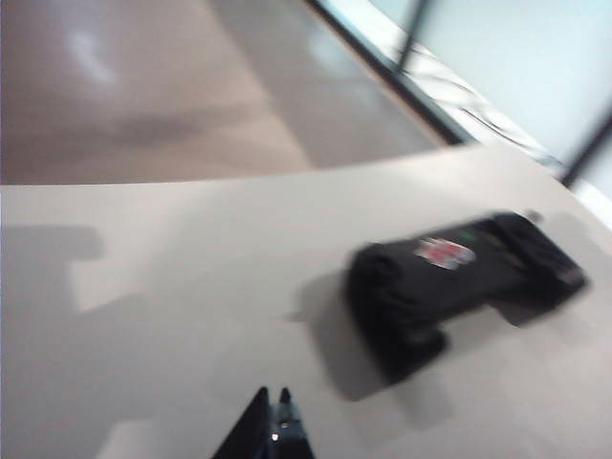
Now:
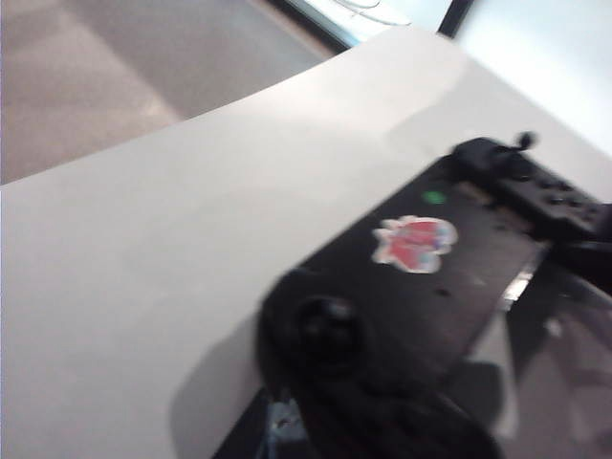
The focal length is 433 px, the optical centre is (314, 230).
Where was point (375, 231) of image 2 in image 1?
[420, 241]
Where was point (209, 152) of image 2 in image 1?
[347, 191]
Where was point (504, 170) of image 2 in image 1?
[519, 233]
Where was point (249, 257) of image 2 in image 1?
[353, 243]
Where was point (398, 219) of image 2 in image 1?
[440, 241]
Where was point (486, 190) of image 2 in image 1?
[503, 241]
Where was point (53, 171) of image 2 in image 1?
[272, 183]
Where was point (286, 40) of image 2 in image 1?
[433, 146]
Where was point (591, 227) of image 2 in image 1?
[566, 274]
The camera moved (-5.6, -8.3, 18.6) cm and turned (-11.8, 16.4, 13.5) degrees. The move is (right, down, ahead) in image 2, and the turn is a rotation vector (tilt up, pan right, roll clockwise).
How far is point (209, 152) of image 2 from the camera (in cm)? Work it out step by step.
In image 1: (347, 191)
Lens distortion: small
With the camera's turn undone = (347, 191) rotated by (11.8, -16.4, -13.5) degrees = (199, 104)
Disparity in y = 104 − 152 = -48 px
Pixels from centre = 104 − 230 = -126 px
Depth = (focal length × move down − pixels from centre × move ahead) / disparity = (433 × (-8.3) − (-126) × 18.6) / (-48) = (-3593.9 − (-2343.6)) / (-48) = -1250.3 / (-48) = 26.0 cm
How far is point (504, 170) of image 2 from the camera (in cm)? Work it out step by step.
In image 1: (519, 233)
Lens distortion: small
With the camera's turn undone = (519, 233) rotated by (11.8, -16.4, -13.5) degrees = (372, 115)
Disparity in x = 372 − 504 = -132 px
Pixels from centre = 372 − 314 = 58 px
Depth = (focal length × move right − pixels from centre × move ahead) / disparity = (433 × (-5.6) − 58 × 18.6) / (-132) = (-2424.8 − 1078.8) / (-132) = -3503.6 / (-132) = 26.5 cm
